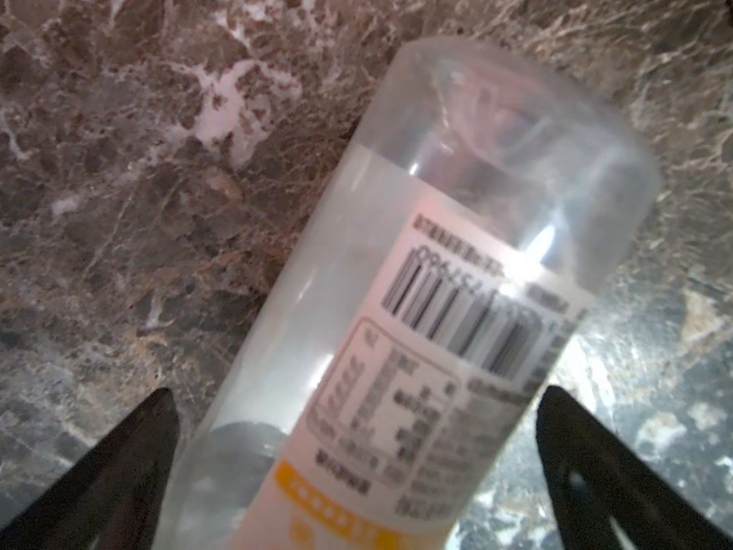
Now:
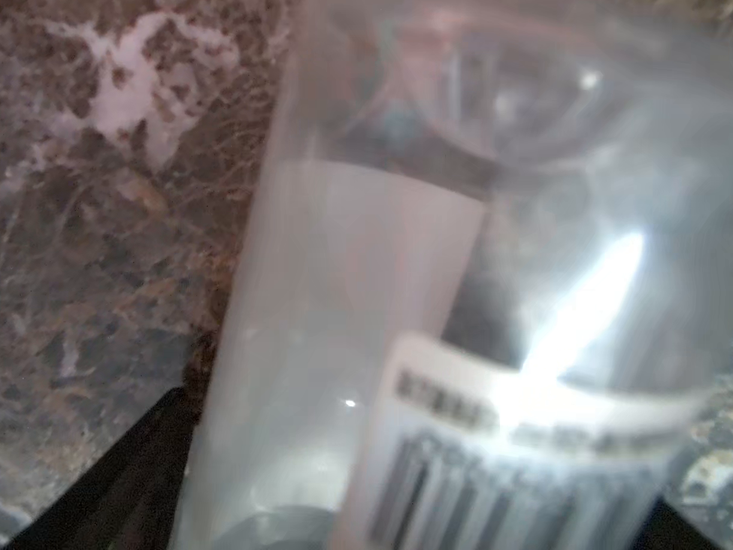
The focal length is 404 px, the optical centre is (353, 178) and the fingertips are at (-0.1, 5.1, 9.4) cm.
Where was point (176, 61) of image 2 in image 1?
[258, 93]
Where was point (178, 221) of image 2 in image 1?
[248, 207]
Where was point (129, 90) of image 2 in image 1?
[223, 111]
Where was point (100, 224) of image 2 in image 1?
[191, 207]
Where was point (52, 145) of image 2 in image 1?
[164, 147]
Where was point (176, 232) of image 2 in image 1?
[246, 215]
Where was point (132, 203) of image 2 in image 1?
[216, 192]
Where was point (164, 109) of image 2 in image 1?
[246, 126]
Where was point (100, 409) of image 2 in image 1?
[172, 355]
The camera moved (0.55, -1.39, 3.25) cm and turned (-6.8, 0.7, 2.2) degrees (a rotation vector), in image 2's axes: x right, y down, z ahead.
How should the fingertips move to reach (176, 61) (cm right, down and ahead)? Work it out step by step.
Match in image 1: (258, 93)
Lens distortion: small
Corrected for the turn = (258, 93) rotated by (6.8, -0.7, -2.2) degrees = (245, 45)
Shift in x = 245 - 176 = 69 px
Pixels from centre = 245 - 353 = -108 px
Depth = (focal length × move right - pixels from centre × move ahead) / shift = (404 × 0.55 - (-108) × 3.25) / 69 = (222.2 - (-351)) / 69 = 573.2 / 69 = 8.3 cm
Right of the camera ≈ -3.6 cm
Down from the camera ≈ -2.2 cm
Offset = (right, down, depth) - fingertips = (-3.6, -2.2, 8.3) - (-0.1, 5.1, 9.4) = (-3.5, -7.3, -1.1) cm
If I closed now, would that point be between the fingertips? no
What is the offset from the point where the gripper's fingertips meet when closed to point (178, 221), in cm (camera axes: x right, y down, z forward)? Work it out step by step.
Match in image 1: (248, 207)
Lens distortion: small
Corrected for the turn = (248, 207) rotated by (6.8, -0.7, -2.2) degrees = (243, 163)
Shift in x = 243 - 178 = 65 px
Pixels from centre = 243 - 353 = -110 px
Depth = (focal length × move right - pixels from centre × move ahead) / shift = (404 × 0.55 - (-110) × 3.25) / 65 = (222.2 - (-357.5)) / 65 = 579.7 / 65 = 8.9 cm
Right of the camera = (x - centre x) × depth / focal length = (178 - 353) × 8.9 / 404 = -3.9 cm
Down from the camera = (y - centre y) × depth / focal length = (221 - 178) × 8.9 / 404 = 0.9 cm
Offset = (right, down, depth) - fingertips = (-3.9, 0.9, 8.9) - (-0.1, 5.1, 9.4) = (-3.8, -4.2, -0.5) cm
If I closed now, would that point be between the fingertips? no
